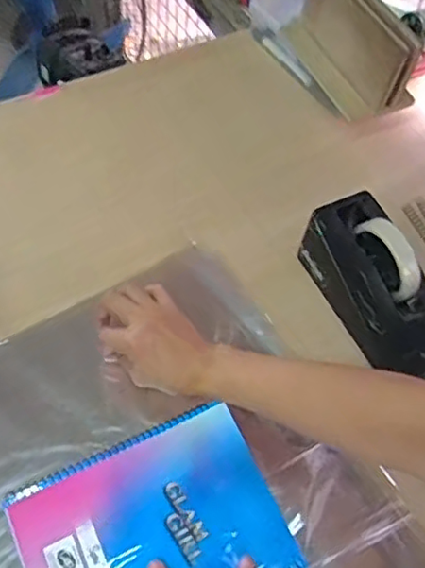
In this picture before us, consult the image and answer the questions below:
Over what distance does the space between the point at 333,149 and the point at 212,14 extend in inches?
30.94

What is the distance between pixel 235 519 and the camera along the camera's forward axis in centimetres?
50.6

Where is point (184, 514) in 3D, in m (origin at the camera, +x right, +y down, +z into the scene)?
(-0.023, 0.189, 0.505)

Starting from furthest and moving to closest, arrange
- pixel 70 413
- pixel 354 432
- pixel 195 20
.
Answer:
1. pixel 195 20
2. pixel 70 413
3. pixel 354 432

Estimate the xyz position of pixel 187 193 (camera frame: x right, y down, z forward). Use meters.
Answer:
(-0.032, -0.119, 0.761)

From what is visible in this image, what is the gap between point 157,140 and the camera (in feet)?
2.66

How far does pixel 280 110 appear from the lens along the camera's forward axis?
815mm

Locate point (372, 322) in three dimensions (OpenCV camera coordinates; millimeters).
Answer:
(167, 39, 618)

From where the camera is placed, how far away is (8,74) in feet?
3.70

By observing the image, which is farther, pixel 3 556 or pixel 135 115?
pixel 135 115

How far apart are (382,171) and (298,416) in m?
0.44

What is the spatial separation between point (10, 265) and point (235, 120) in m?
0.35

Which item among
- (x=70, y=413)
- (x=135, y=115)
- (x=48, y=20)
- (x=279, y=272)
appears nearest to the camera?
(x=70, y=413)

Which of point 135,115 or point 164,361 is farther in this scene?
point 135,115

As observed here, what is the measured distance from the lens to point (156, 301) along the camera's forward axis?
0.57m

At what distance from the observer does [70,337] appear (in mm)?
640

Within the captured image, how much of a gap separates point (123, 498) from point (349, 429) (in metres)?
0.20

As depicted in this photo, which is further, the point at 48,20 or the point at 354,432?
the point at 48,20

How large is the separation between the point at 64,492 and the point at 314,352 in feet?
0.92

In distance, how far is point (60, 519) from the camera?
495 millimetres

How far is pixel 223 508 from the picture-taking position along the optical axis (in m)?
0.51

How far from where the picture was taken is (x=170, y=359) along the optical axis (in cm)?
54.0

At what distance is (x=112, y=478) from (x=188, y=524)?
73 millimetres
